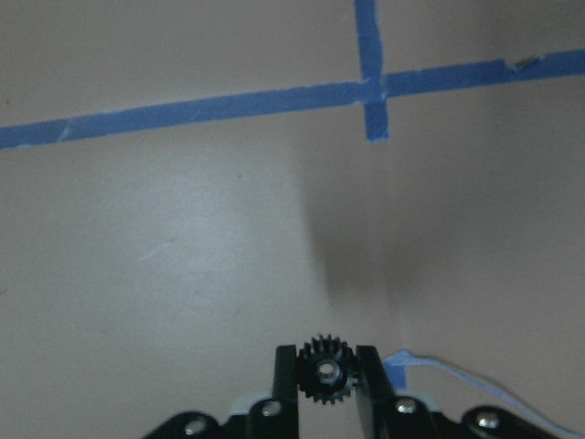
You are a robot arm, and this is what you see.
Query: How far from the tips of my gripper is the small black bearing gear located at (326,374)? Answer in a sentence.
Result: The small black bearing gear located at (326,374) is located 1.6 cm from the end effector's fingertips.
